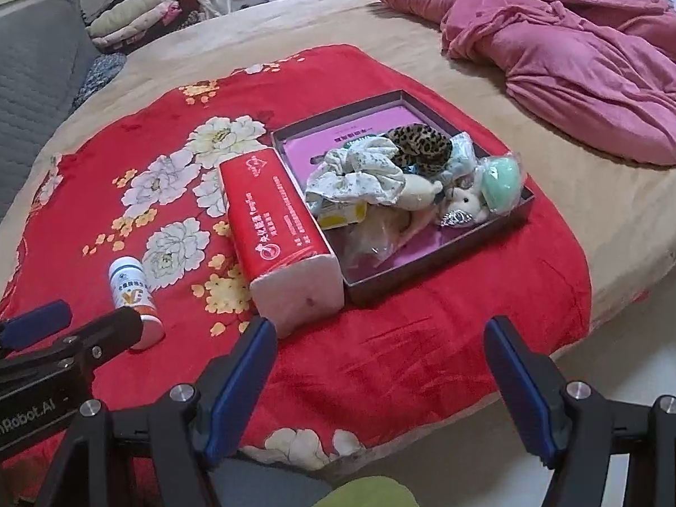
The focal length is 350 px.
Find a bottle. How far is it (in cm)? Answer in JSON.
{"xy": [127, 274], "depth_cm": 31.1}
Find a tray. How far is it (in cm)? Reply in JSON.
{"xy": [306, 139], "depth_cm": 50.0}
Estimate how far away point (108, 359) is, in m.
0.105
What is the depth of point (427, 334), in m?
0.287
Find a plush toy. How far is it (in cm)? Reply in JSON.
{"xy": [418, 195], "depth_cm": 32.5}
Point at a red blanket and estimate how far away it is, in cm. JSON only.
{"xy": [359, 378], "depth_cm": 26.6}
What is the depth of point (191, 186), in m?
0.464
